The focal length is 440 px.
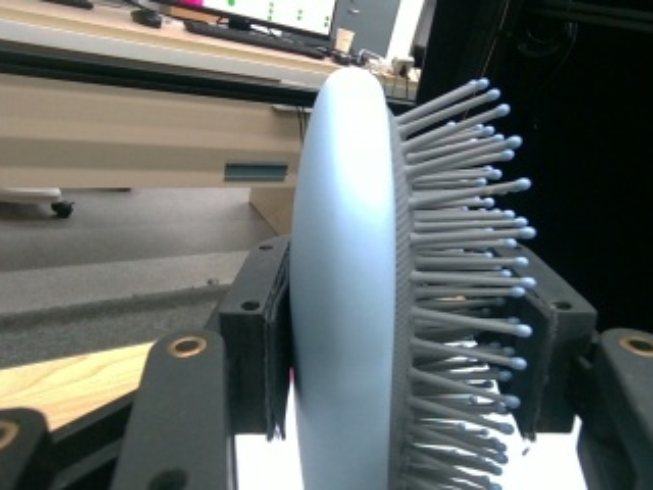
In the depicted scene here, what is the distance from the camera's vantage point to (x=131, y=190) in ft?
6.396

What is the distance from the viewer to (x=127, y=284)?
4.594ft

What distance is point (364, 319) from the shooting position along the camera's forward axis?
0.070 meters

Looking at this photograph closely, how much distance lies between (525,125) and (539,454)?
114.5 cm

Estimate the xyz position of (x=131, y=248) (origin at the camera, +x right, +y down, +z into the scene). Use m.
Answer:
(-0.684, 0.011, 1.578)

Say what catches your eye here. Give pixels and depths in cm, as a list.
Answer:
- hairbrush (347, 284): 7.0 cm

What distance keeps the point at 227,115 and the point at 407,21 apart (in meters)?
4.175

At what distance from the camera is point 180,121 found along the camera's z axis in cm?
123.9

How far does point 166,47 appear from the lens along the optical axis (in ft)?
3.636

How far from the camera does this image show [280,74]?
123.6 cm

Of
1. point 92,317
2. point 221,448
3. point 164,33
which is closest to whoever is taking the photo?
point 221,448

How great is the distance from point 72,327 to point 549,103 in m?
1.441

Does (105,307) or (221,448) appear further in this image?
(105,307)

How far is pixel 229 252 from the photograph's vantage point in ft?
5.519

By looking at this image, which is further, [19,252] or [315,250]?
[19,252]

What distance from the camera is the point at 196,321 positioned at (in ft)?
4.344

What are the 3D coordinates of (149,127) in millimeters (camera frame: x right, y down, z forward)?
(-476, -317, 1209)

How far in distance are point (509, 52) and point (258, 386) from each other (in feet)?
4.463
